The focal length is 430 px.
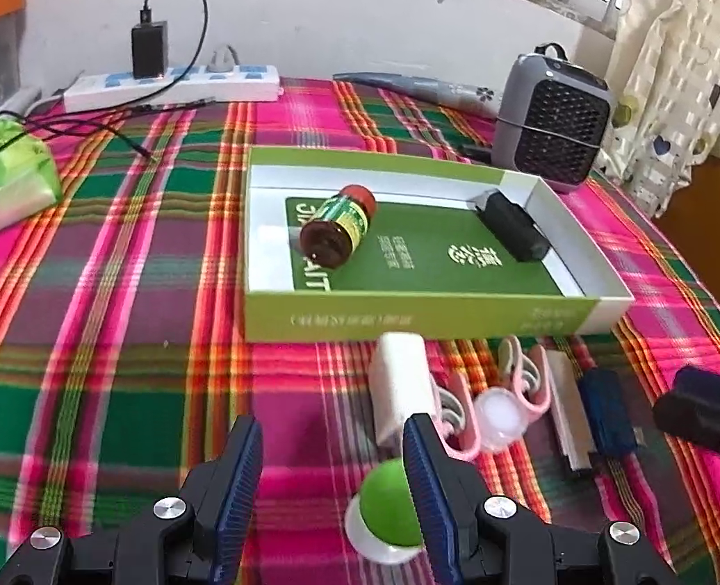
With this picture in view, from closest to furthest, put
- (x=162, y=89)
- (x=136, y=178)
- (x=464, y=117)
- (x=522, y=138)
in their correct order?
(x=136, y=178)
(x=522, y=138)
(x=162, y=89)
(x=464, y=117)

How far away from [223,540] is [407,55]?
74.6 centimetres

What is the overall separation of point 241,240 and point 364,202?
0.259ft

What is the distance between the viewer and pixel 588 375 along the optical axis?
0.215 meters

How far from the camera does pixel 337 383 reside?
19.6 centimetres

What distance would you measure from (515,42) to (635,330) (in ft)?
2.106

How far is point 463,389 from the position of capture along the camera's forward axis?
0.611 ft

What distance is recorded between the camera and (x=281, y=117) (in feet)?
1.358

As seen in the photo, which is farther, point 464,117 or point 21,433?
point 464,117

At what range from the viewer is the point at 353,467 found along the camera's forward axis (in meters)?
0.168

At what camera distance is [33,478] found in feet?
0.419

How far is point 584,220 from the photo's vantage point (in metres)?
0.379

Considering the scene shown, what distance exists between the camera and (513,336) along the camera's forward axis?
0.710ft

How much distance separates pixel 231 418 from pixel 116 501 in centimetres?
6.2

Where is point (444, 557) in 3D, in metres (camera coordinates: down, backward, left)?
(0.051, -0.070, -0.017)

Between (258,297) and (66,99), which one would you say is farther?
(66,99)

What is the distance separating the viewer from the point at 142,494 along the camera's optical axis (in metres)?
0.139

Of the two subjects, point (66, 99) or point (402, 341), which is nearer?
point (402, 341)

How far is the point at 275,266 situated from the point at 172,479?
13.3 cm

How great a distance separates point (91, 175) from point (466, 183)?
302mm

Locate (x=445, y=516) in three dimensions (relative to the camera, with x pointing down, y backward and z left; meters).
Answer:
(0.044, -0.076, -0.018)

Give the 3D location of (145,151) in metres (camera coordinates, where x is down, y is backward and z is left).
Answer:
(-0.117, -0.303, 0.171)

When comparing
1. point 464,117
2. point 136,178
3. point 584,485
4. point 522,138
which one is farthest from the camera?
point 464,117
